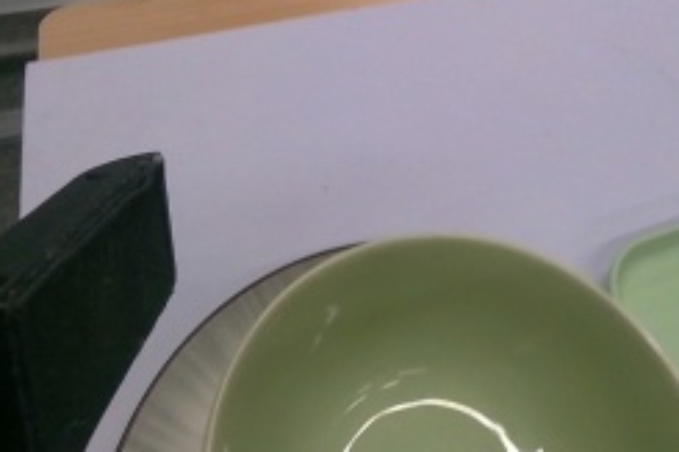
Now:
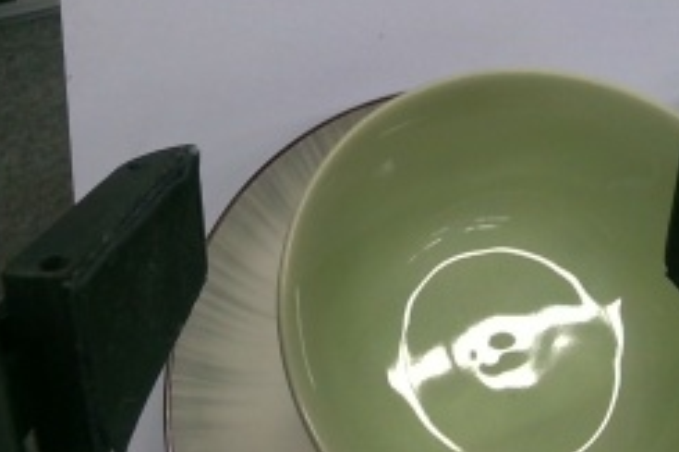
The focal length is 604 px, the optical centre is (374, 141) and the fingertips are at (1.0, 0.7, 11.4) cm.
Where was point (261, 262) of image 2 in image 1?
[195, 416]
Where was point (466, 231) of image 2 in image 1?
[398, 383]
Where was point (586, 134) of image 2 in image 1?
[502, 292]
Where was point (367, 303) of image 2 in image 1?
out of view
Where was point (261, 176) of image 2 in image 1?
[202, 330]
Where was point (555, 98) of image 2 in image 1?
[472, 260]
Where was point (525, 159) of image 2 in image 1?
[448, 314]
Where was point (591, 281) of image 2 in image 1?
[516, 432]
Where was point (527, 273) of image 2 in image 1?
[456, 425]
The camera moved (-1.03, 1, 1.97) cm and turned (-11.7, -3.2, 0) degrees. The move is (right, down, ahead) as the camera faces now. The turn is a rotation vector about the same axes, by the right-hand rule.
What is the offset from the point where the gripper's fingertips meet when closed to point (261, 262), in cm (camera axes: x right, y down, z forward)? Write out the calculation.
In image 1: (195, 416)
Lens distortion: small
Without the rotation = (195, 416) rotated by (11.7, 3.2, 0) degrees = (242, 275)
Disparity in x = 242 − 261 = -19 px
Pixels from centre = 242 − 374 = -132 px
Depth = (focal length × move right − pixels from centre × move ahead) / disparity = (604 × (-1.03) − (-132) × 1.97) / (-19) = (-622.12 − (-260.04)) / (-19) = -362.08 / (-19) = 19.1 cm
Right of the camera = (x − centre x) × depth / focal length = (261 − 374) × 19.1 / 604 = -3.6 cm
Down from the camera = (y − centre y) × depth / focal length = (262 − 141) × 19.1 / 604 = 3.8 cm
Offset = (right, down, depth) − fingertips = (-3.6, 3.8, 19.1) − (1.0, 0.7, 11.4) = (-4.6, 3.1, 7.7) cm
Is that point where the fingertips would close? no
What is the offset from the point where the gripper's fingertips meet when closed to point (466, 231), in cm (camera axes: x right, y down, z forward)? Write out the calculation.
In image 1: (398, 383)
Lens distortion: small
Without the rotation = (398, 383) rotated by (11.7, 3.2, 0) degrees = (430, 250)
Disparity in x = 430 − 466 = -36 px
Pixels from centre = 430 − 374 = 56 px
Depth = (focal length × move right − pixels from centre × move ahead) / disparity = (604 × (-1.03) − 56 × 1.97) / (-36) = (-622.12 − 110.32) / (-36) = -732.44 / (-36) = 20.3 cm
Right of the camera = (x − centre x) × depth / focal length = (466 − 374) × 20.3 / 604 = 3.1 cm
Down from the camera = (y − centre y) × depth / focal length = (231 − 141) × 20.3 / 604 = 3.0 cm
Offset = (right, down, depth) − fingertips = (3.1, 3.0, 20.3) − (1.0, 0.7, 11.4) = (2.1, 2.3, 8.9) cm
Is that point where the fingertips would close? no
